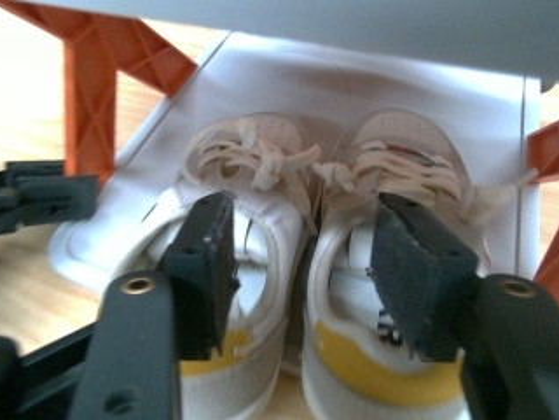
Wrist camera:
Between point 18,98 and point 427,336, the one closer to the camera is point 427,336.
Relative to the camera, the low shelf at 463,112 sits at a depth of 0.245 meters.
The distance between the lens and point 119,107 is 0.273 meters.
